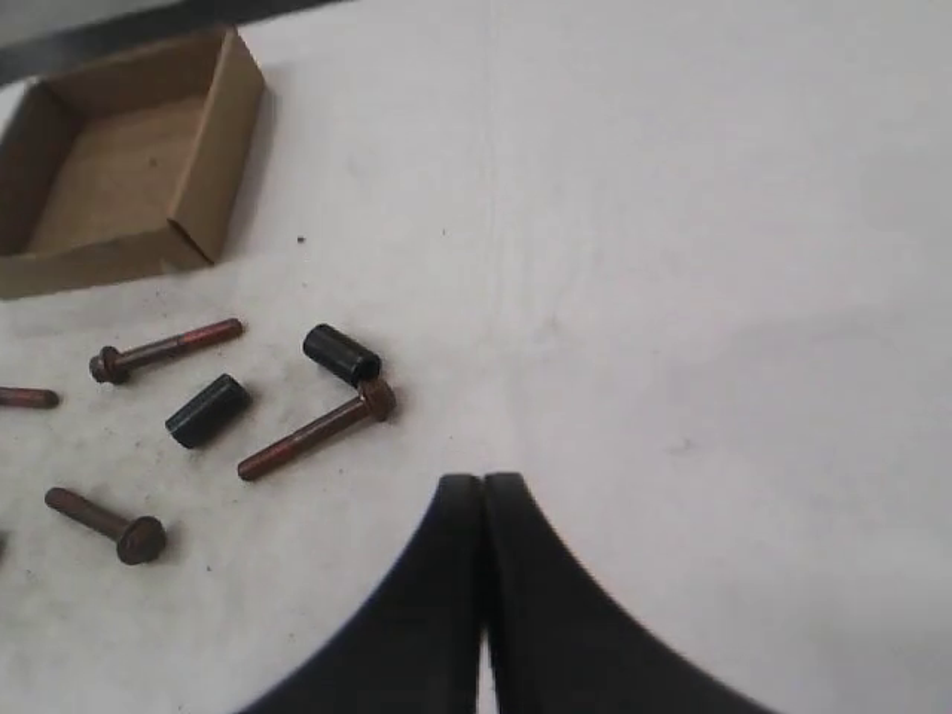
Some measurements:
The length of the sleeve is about 4 cm.
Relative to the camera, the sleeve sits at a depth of 32 cm.
